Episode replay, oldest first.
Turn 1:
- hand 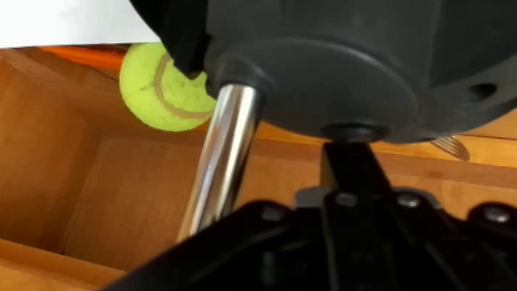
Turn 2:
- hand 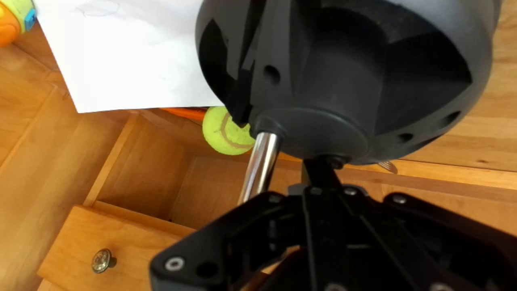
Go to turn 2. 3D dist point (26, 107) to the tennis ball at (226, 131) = 300 mm.
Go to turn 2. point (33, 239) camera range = 413 mm.
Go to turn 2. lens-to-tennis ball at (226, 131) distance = 299 mm.
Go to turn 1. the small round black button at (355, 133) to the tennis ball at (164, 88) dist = 153 mm.
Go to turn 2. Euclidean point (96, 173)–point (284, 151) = 417 mm.
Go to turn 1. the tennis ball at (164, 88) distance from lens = 294 mm.
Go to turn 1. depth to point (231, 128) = 156 mm.
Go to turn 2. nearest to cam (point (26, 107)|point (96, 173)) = Point (26, 107).
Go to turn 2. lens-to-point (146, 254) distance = 281 mm.
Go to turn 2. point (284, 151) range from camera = 180 mm.
